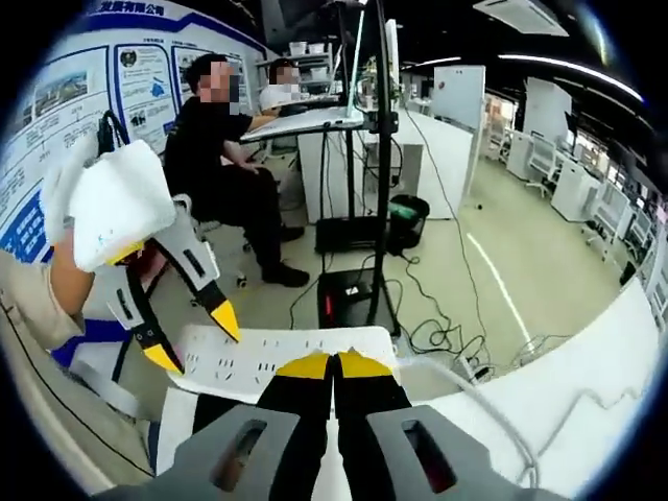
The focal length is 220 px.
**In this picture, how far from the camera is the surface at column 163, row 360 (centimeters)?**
13.0

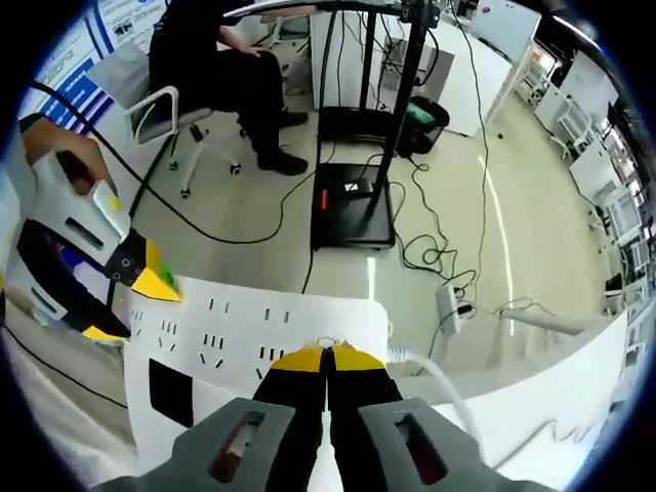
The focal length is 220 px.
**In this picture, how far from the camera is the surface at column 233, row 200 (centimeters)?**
108.1

